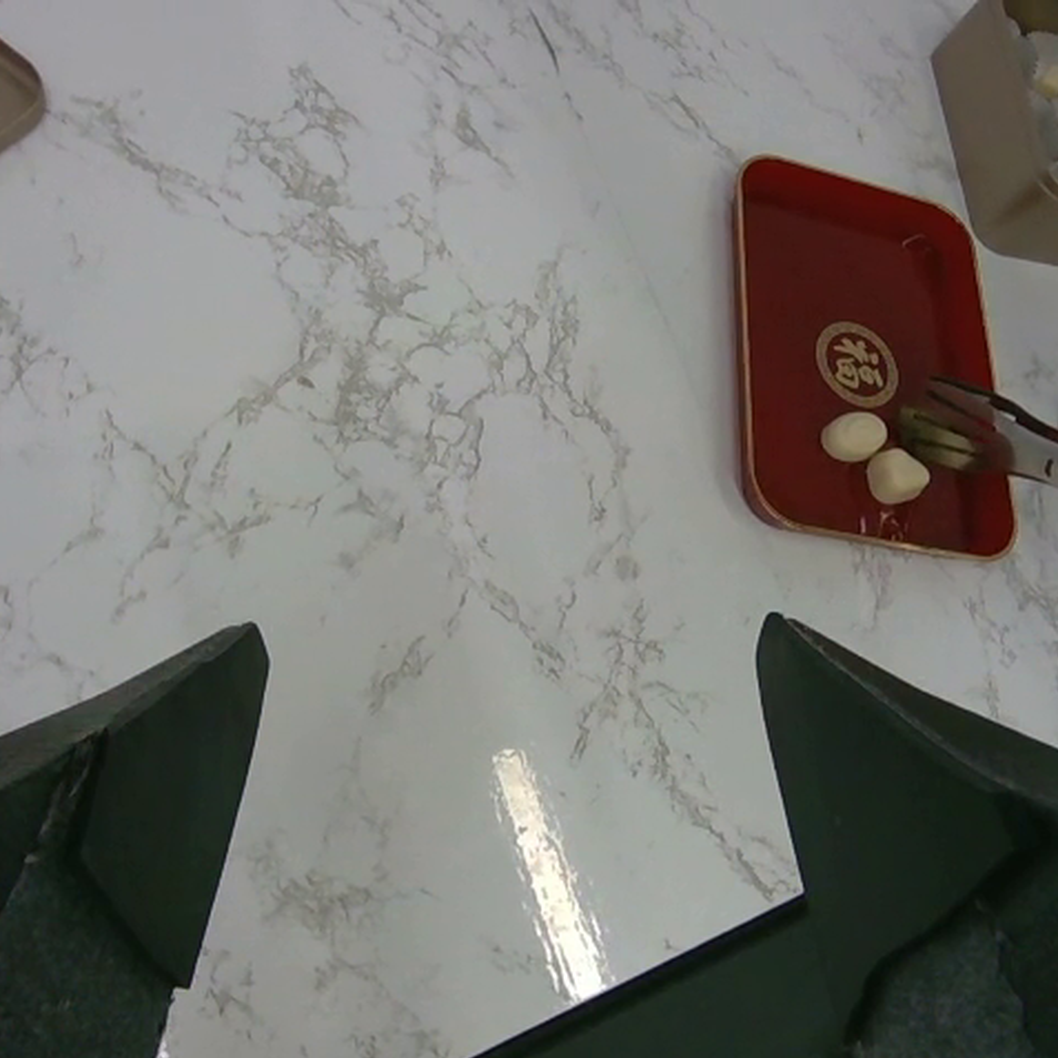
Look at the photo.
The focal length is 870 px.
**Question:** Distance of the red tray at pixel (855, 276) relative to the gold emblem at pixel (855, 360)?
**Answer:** 6.2 cm

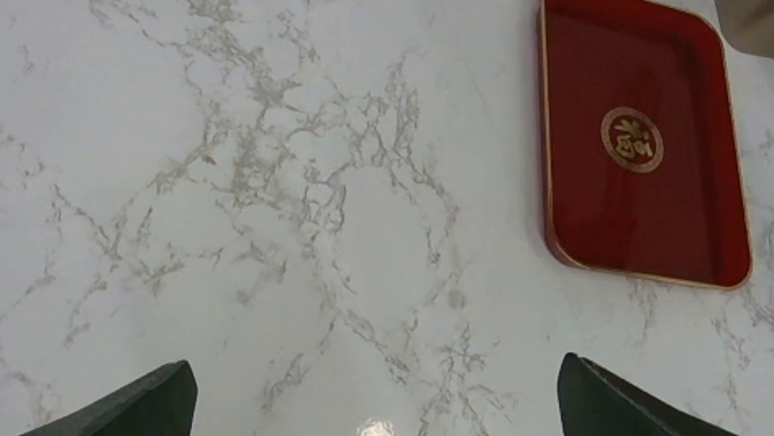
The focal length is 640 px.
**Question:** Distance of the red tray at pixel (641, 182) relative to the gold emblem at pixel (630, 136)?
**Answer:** 3.8 cm

